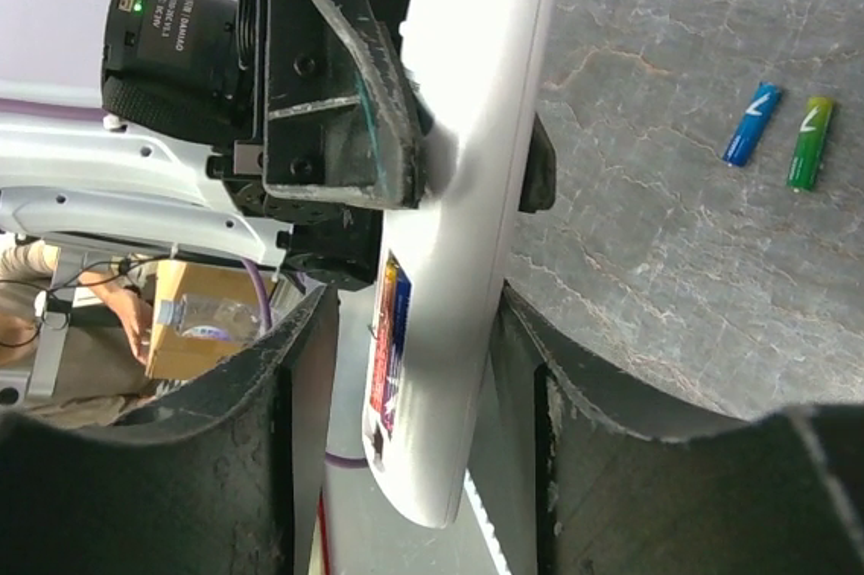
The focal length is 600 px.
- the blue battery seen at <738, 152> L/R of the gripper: Right
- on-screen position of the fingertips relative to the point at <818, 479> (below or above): Above
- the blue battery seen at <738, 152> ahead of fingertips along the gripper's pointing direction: 0.133 metres
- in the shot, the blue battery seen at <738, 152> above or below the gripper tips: Above
